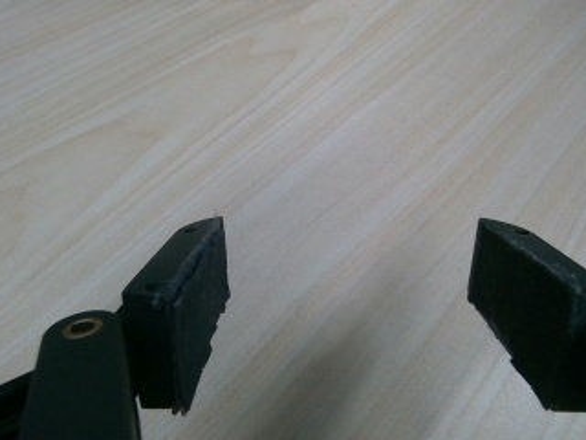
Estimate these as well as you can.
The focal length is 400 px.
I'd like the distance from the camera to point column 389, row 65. 198 mm
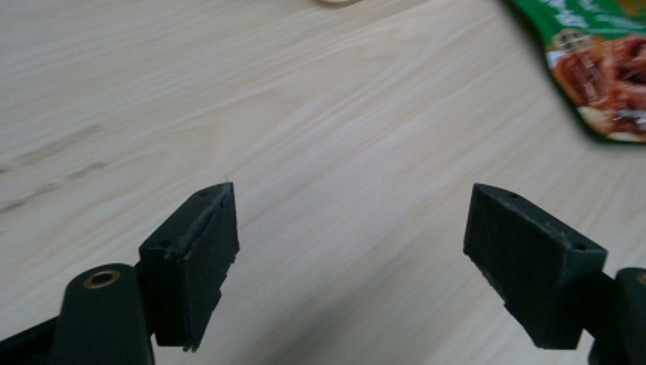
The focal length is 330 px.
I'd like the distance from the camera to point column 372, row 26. 252 mm
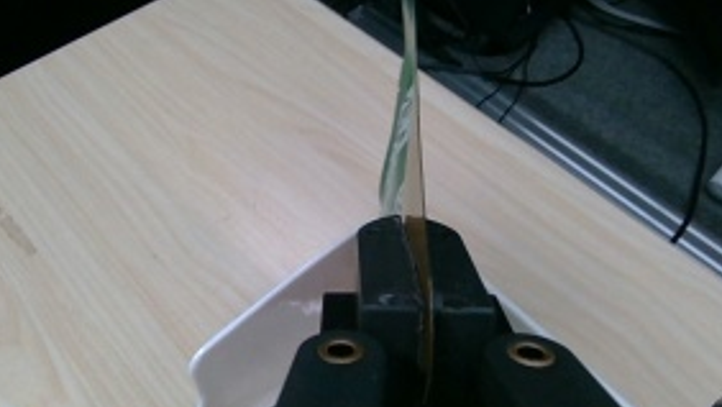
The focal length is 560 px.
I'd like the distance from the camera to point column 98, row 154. 400 mm
